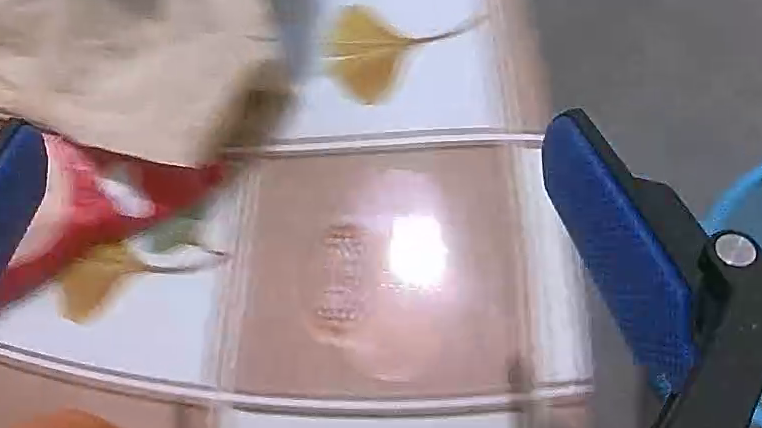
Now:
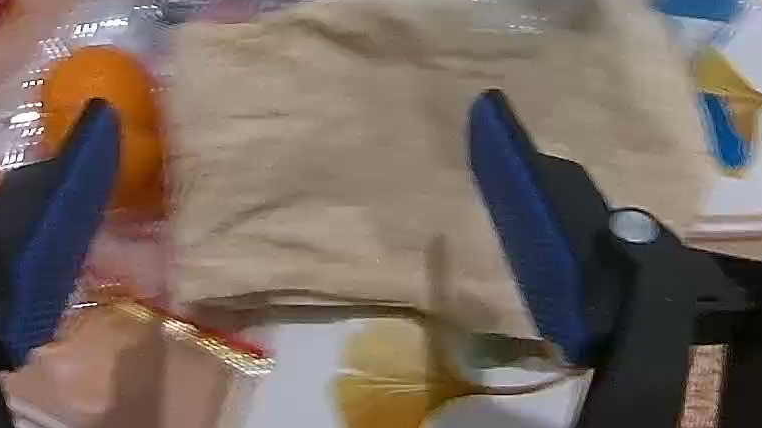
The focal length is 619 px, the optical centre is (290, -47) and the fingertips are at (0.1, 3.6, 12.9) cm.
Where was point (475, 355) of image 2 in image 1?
[144, 242]
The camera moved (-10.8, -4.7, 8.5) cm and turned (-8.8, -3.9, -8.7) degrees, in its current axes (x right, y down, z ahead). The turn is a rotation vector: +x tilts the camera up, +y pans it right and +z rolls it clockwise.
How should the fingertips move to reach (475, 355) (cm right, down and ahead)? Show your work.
In image 1: (144, 242)
Lens distortion: too large to triangulate
Depth ≈ 14.3 cm
Right of the camera ≈ 5.3 cm
Down from the camera ≈ 11.5 cm
From the fingertips = (right, down, depth) - fingertips = (5.3, 11.5, 14.3) - (0.1, 3.6, 12.9) = (5.2, 7.9, 1.4) cm
Between the fingers? no
